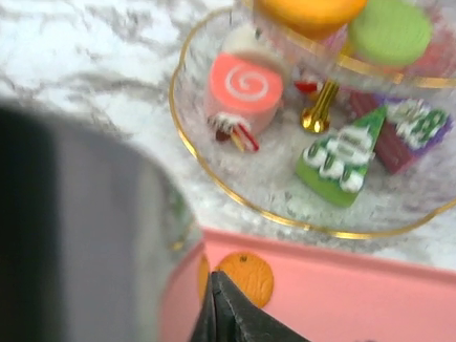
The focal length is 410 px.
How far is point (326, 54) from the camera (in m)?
0.181
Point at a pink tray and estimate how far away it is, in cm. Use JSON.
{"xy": [345, 300], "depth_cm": 27.8}
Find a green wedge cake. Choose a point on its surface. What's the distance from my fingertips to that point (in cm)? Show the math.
Where the fingertips would meet: pixel (161, 281), depth ≈ 14.9 cm
Green wedge cake: pixel (333, 166), depth ≈ 27.7 cm
Forward = object depth - fingertip depth = 27.7 - 14.9 = 12.8 cm
Right of the fingertips ≈ 11.2 cm
Down from the fingertips ≈ -6.1 cm
Distance = √(forward² + right² + down²) = √(12.8² + 11.2² + (-6.1)²) = 18.1 cm
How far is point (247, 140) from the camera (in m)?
0.309
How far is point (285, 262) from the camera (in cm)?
28.8
